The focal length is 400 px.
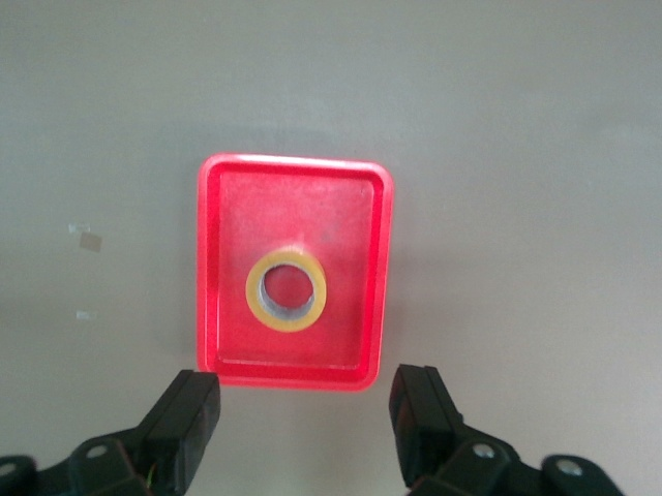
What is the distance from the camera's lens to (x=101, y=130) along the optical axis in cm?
55.4

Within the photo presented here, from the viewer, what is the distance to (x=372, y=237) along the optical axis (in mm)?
574

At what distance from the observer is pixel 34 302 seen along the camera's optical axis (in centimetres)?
59.2

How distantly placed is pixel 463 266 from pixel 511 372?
18.8cm

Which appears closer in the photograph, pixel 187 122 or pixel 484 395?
pixel 187 122

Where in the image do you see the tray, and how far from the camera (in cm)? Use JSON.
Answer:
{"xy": [214, 258], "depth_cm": 57.2}

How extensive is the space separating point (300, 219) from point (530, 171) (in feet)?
1.099

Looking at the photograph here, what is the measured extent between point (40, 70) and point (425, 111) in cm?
52.9

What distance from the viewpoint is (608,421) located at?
2.071 feet

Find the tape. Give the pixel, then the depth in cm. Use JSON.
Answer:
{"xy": [287, 288], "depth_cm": 59.2}

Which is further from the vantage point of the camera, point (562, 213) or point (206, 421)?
point (562, 213)

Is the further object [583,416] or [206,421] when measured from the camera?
[583,416]

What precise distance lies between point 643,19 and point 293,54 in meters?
0.475

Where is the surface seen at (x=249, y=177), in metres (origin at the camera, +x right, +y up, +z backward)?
(-0.118, 0.102, -0.564)

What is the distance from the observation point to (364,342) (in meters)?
0.598

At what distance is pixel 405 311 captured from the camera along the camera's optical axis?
59.9cm

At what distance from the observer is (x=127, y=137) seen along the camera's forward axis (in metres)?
0.556

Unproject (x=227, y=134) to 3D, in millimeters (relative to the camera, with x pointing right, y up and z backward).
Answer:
(-148, 160, -557)

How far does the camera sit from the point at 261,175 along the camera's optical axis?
56.4 cm
